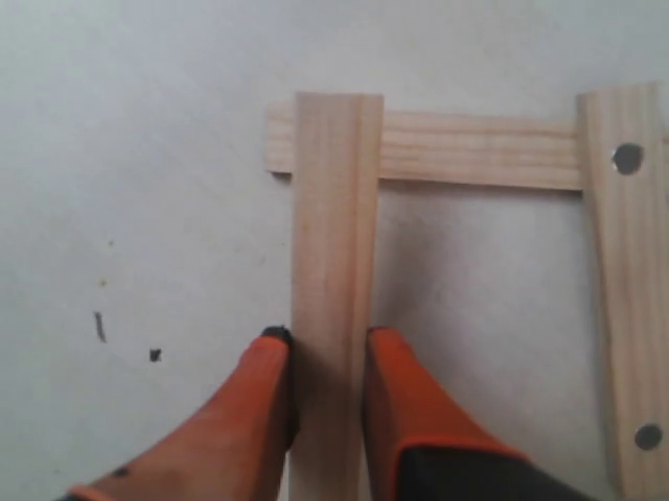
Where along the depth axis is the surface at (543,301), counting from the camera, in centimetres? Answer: 14.6 cm
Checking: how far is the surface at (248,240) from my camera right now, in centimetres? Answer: 14.8 cm
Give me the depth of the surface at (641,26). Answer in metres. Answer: 0.141 m
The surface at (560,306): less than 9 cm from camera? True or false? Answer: false
